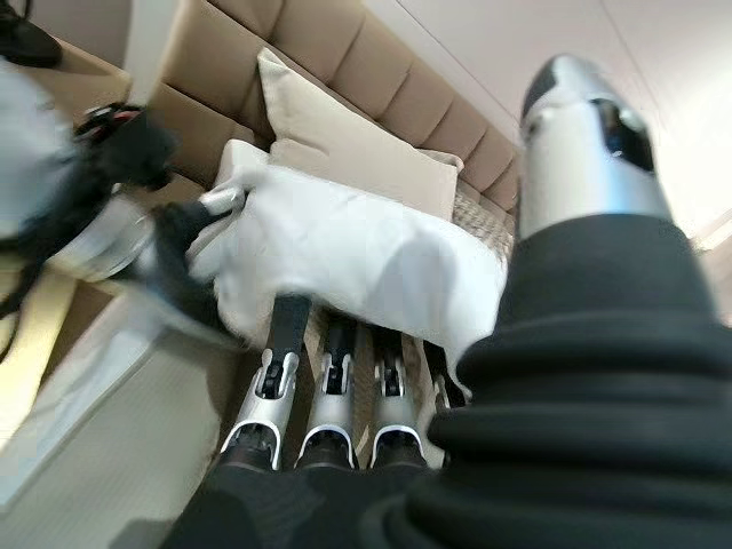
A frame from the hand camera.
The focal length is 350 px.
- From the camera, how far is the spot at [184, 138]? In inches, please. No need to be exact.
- 37 in
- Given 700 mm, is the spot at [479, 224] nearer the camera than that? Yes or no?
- no
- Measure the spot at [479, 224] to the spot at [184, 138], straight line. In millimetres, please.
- 971 mm
